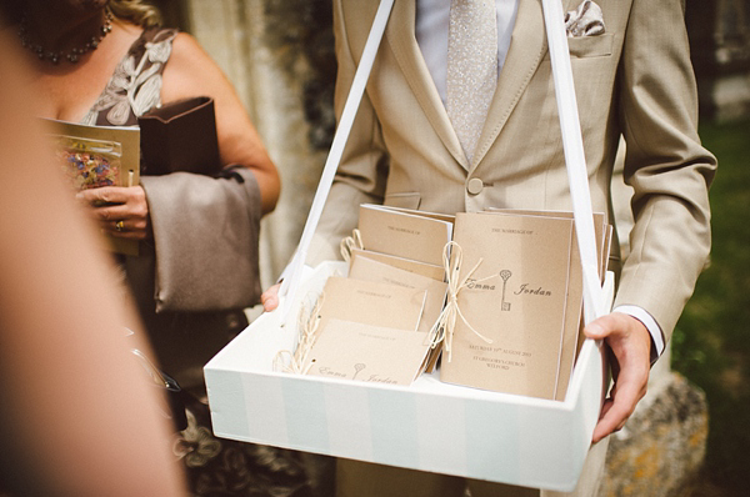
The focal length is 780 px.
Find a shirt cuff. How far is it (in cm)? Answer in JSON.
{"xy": [649, 326], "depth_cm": 95.3}
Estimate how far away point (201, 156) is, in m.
1.238
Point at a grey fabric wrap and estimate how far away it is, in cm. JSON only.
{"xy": [204, 241], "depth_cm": 122.5}
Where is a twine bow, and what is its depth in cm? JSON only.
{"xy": [453, 299], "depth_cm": 100.0}
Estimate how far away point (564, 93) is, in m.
0.931
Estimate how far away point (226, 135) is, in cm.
131.7
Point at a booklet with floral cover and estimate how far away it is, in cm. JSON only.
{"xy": [98, 161], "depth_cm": 111.7}
